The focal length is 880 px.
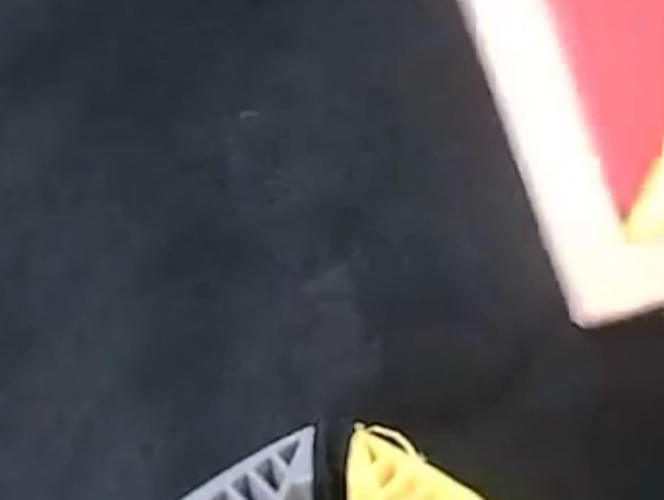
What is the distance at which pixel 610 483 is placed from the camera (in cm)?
13.0

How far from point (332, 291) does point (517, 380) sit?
32 mm

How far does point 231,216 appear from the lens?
0.143 meters

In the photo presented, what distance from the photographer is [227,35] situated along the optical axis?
0.485ft

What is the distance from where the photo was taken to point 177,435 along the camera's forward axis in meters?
0.139

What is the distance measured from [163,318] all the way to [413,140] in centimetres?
4.9

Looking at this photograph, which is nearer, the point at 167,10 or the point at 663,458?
the point at 663,458

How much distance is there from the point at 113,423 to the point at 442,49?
8.0 cm

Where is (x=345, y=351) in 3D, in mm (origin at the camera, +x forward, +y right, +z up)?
(138, 2, -16)

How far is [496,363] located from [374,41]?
0.181 ft

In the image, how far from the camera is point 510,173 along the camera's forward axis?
0.139m

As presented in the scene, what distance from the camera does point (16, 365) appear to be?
14.3 cm

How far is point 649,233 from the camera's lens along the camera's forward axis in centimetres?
13.1

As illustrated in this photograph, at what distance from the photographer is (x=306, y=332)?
13.9 centimetres

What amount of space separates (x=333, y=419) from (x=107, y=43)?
72mm

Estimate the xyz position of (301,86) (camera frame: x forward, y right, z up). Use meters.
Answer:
(0.145, -0.005, 0.026)

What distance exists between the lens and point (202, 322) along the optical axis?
14.1cm

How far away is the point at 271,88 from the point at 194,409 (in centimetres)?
5.3

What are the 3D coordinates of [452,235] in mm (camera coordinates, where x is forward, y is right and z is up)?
(138, 19, 2)
